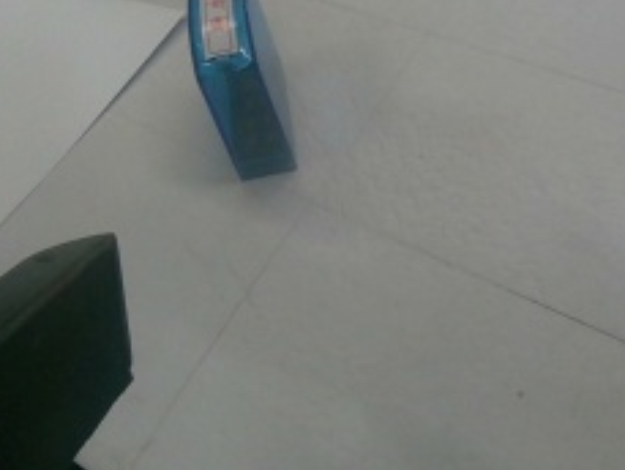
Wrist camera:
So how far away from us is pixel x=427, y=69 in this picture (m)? 0.23 m
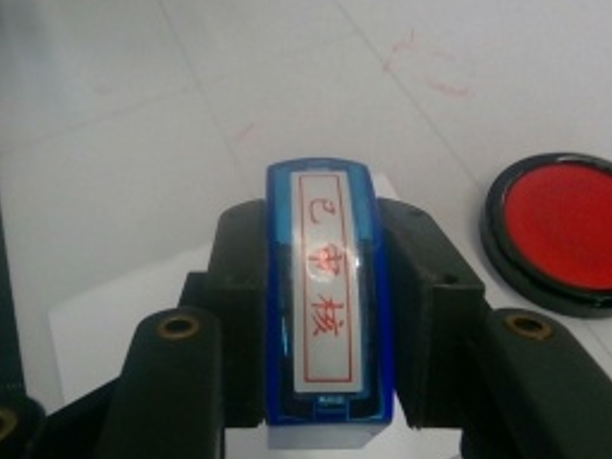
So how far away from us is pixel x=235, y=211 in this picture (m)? 0.10 m
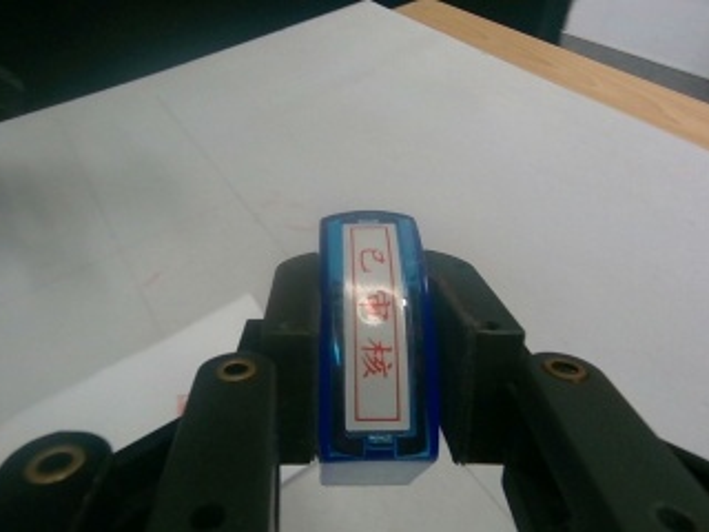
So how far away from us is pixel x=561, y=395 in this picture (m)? 0.07 m
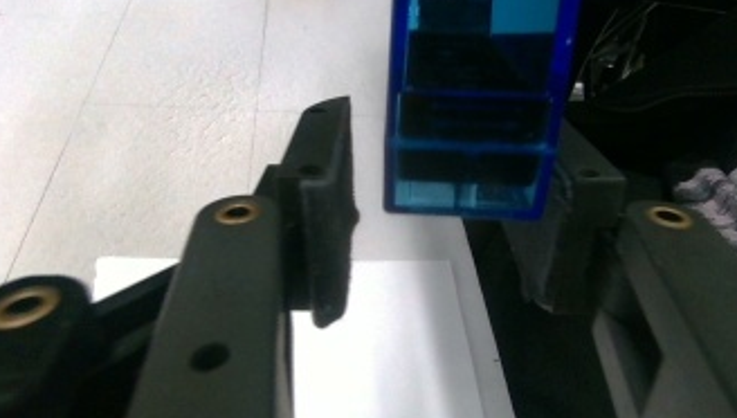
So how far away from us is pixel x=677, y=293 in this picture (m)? 0.06 m
